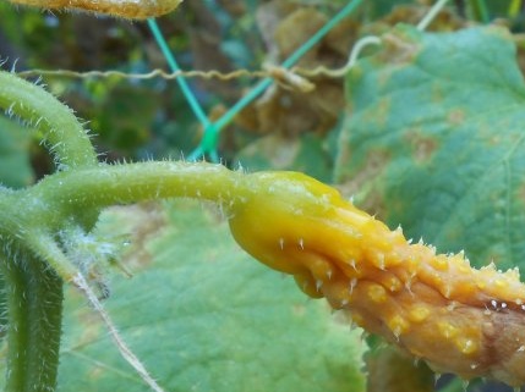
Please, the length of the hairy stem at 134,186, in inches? I'd guess 1.6 in.
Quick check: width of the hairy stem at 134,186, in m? I'd put it at 0.007 m.
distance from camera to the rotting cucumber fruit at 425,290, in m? 0.266 m, roughly.
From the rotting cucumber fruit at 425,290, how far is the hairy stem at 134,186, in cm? That's roughly 5.5 cm.
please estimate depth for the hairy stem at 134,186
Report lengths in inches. Maybe 10.4 in.
